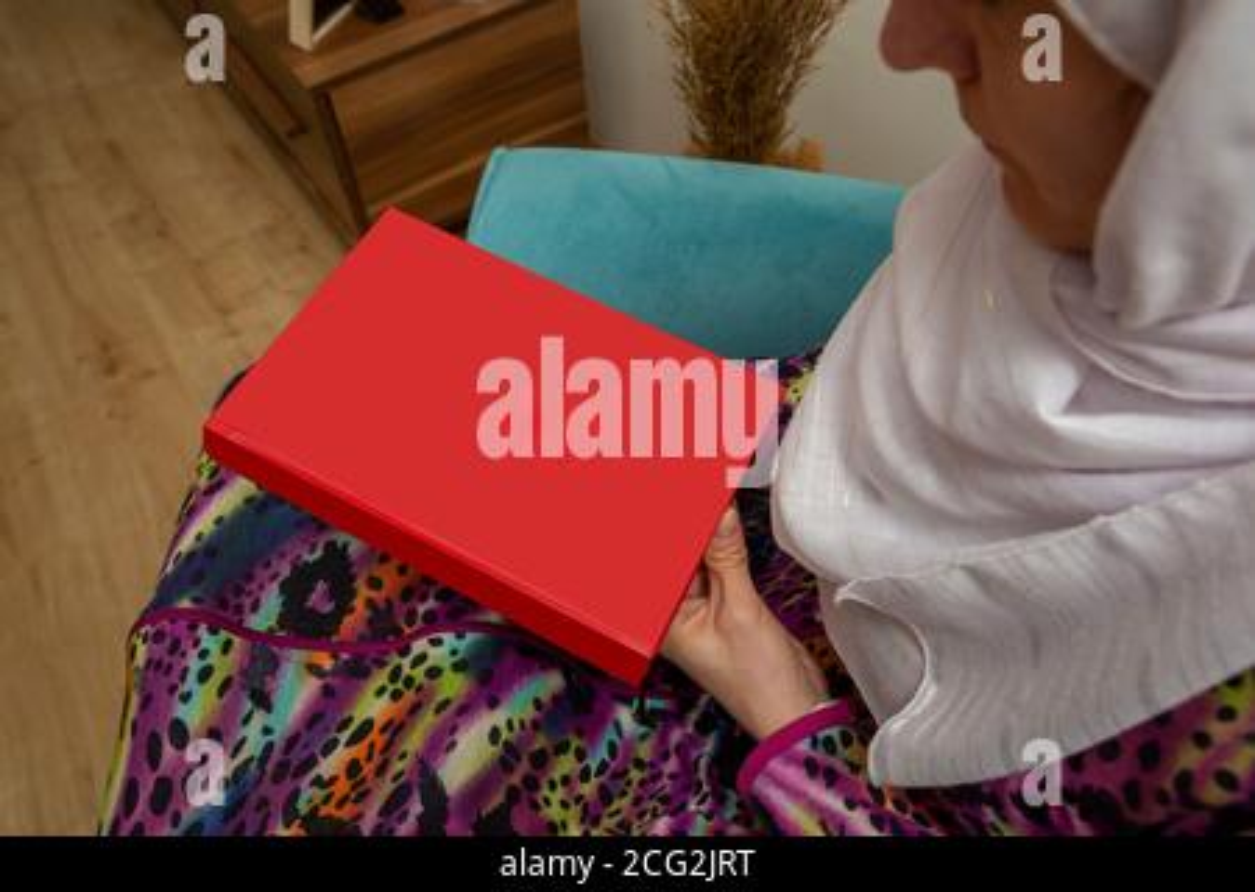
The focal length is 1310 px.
### Depth of the red book from the viewer, in mm?
approx. 686 millimeters

### Pixel (1228, 489) closer than 400 millimeters to the lens?
no

### Okay, pixel (971, 380) versus pixel (1253, 478): which one's closer to the camera?
pixel (1253, 478)

